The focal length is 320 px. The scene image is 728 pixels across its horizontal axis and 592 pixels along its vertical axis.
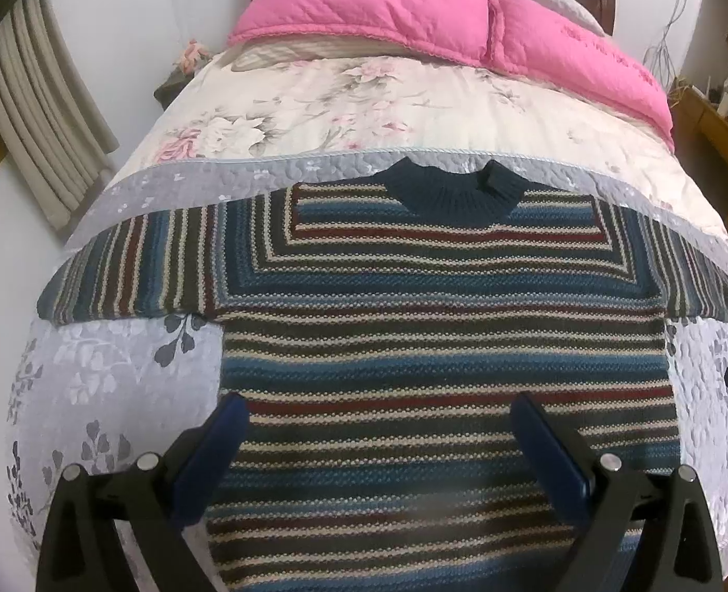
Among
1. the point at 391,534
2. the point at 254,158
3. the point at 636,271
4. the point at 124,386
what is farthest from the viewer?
the point at 254,158

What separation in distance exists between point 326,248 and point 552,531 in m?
0.371

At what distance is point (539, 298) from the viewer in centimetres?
30.8

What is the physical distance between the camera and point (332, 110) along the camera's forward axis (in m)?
0.484

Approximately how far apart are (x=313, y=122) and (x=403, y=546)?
566 mm

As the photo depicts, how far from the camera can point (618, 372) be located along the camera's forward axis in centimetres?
25.7

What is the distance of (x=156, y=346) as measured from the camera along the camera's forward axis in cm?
28.5

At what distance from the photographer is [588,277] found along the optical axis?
1.030ft

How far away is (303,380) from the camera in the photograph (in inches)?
11.05

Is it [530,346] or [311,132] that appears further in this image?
[311,132]

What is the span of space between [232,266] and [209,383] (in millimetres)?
129

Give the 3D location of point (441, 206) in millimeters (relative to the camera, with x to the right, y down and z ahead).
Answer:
(92, -110, 370)

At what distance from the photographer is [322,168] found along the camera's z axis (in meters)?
0.419

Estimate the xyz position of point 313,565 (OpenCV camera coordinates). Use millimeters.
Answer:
(-45, 218, 190)

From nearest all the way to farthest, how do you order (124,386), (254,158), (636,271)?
(124,386), (636,271), (254,158)

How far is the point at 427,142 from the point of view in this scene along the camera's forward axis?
1.399 ft

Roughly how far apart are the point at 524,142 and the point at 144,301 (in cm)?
58.9

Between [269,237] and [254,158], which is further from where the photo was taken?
[254,158]

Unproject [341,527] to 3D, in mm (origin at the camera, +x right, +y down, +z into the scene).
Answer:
(-21, 186, 209)

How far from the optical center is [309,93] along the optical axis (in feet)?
1.739

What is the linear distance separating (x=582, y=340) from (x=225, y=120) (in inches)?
24.48

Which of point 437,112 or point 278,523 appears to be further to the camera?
point 437,112

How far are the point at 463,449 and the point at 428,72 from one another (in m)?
0.723
